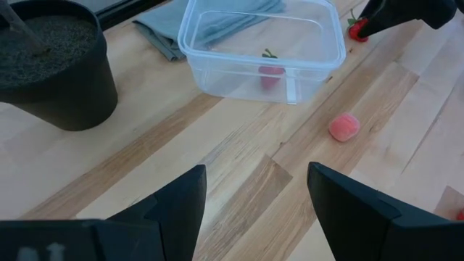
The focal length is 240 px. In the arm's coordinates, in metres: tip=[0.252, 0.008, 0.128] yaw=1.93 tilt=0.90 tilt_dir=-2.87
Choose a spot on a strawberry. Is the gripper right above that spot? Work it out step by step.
Strawberry: at (270, 82)
Going straight down, the gripper lands at: (230, 227)
Offset right in the picture ≈ 0.040 m
Offset up in the picture ≈ 0.143 m
Picture right, in the arm's axes = (cos(yaw), sin(yaw)) = (cos(1.93), sin(1.93)) = (-0.352, 0.936)
Picture up, in the arm's axes = (-sin(yaw), cos(yaw)) = (-0.936, -0.352)
Move = offset right · picture right + offset up · picture up = 0.040 · (-0.352, 0.936) + 0.143 · (-0.936, -0.352) = (-0.148, -0.013) m
Goal = tip + move = (0.252, 0.008) + (-0.148, -0.013) = (0.104, -0.005) m
Distance to move = √((-0.148)² + (-0.013)²) = 0.149 m
Lined up (within 0.02 m)? 0.149 ≥ 0.02, so no
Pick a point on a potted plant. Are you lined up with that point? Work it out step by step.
Potted plant: at (56, 83)
Going straight down, the gripper lands at: (230, 227)
Offset right in the picture ≈ -0.158 m
Offset up in the picture ≈ 0.102 m
Picture right, in the arm's axes = (cos(yaw), sin(yaw)) = (cos(1.93), sin(1.93)) = (-0.352, 0.936)
Picture up, in the arm's axes = (-sin(yaw), cos(yaw)) = (-0.936, -0.352)
Move = offset right · picture right + offset up · picture up = -0.158 · (-0.352, 0.936) + 0.102 · (-0.936, -0.352) = (-0.040, -0.184) m
Goal = tip + move = (0.252, 0.008) + (-0.040, -0.184) = (0.212, -0.176) m
Distance to move = √((-0.040)² + (-0.184)²) = 0.188 m
Lined up (within 0.02 m)? 0.188 ≥ 0.02, so no
